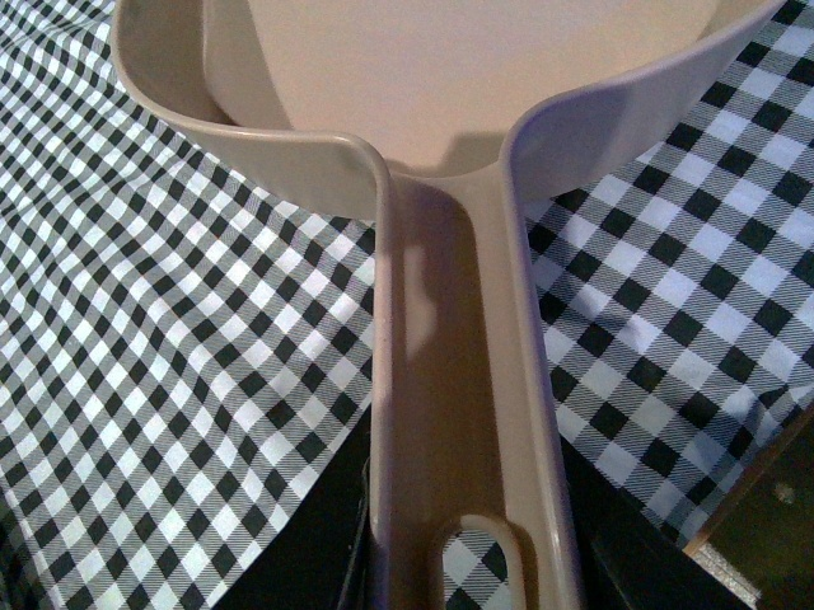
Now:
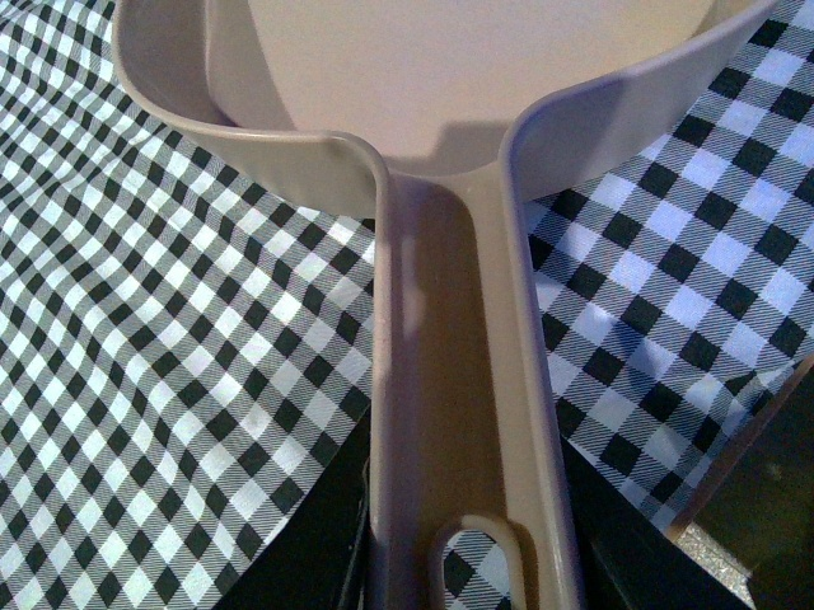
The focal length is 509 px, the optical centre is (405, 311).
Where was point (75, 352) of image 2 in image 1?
[138, 341]
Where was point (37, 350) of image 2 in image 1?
[100, 336]
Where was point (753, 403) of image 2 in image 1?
[784, 417]
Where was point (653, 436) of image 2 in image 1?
[690, 441]
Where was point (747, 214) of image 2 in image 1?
[784, 240]
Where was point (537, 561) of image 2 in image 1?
on the gripper
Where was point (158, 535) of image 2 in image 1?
[215, 514]
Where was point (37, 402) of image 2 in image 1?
[100, 385]
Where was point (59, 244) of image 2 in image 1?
[123, 239]
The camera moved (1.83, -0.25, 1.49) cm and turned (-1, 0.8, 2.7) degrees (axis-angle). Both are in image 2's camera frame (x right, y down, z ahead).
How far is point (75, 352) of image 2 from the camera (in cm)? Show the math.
Same point in image 1: (138, 341)
Lens distortion: small
Corrected for the turn = (138, 341) rotated by (1, -0.8, -2.7) degrees = (131, 345)
Shift in x = 131 − 75 = 56 px
Pixels from centre = 131 − 405 = -274 px
Depth = (focal length × move right − pixels from centre × move ahead) / shift = (509 × 1.83 − (-274) × 1.49) / 56 = (931.47 − (-408.26)) / 56 = 1339.73 / 56 = 23.9 cm
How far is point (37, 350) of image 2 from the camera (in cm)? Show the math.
Same point in image 1: (100, 336)
Lens distortion: small
Corrected for the turn = (100, 336) rotated by (1, -0.8, -2.7) degrees = (92, 342)
Shift in x = 92 − 37 = 55 px
Pixels from centre = 92 − 405 = -313 px
Depth = (focal length × move right − pixels from centre × move ahead) / shift = (509 × 1.83 − (-313) × 1.49) / 55 = (931.47 − (-466.37)) / 55 = 1397.84 / 55 = 25.4 cm
